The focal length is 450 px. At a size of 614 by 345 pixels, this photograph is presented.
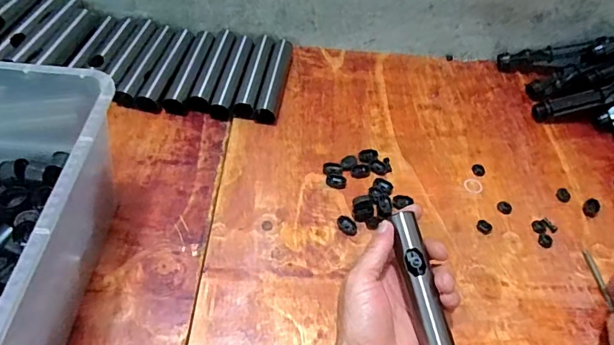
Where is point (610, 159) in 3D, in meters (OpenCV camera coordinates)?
(0.361, -0.015, 0.530)

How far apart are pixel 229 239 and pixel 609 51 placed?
0.532 m

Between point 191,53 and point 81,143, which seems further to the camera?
point 191,53

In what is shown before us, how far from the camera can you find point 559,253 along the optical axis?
0.452 metres

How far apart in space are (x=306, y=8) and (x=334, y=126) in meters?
0.171

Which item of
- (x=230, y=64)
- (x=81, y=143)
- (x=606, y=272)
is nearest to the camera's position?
(x=81, y=143)

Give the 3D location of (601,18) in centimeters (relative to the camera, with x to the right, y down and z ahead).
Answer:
(38.3, -20.1, 58.1)

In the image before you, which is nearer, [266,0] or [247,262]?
[247,262]

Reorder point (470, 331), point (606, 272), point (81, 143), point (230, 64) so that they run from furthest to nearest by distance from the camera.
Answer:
point (230, 64) > point (606, 272) > point (470, 331) > point (81, 143)

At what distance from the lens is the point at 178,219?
0.447 metres

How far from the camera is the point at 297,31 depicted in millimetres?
617

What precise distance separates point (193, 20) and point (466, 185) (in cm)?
41.4

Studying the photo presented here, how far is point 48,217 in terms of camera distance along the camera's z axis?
0.279 m

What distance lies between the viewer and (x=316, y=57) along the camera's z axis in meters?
0.619

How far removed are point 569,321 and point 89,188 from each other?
44.0 cm

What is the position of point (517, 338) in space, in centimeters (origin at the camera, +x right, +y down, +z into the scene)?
(18.6, 14.7, 39.5)

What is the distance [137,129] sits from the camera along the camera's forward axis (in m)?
0.512

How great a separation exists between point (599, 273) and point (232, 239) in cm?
36.1

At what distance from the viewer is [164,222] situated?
0.443 meters

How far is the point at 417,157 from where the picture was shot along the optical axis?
0.517 m

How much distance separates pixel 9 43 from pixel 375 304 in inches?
19.72

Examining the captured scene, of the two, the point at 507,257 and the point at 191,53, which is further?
the point at 191,53

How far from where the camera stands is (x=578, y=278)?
0.435m
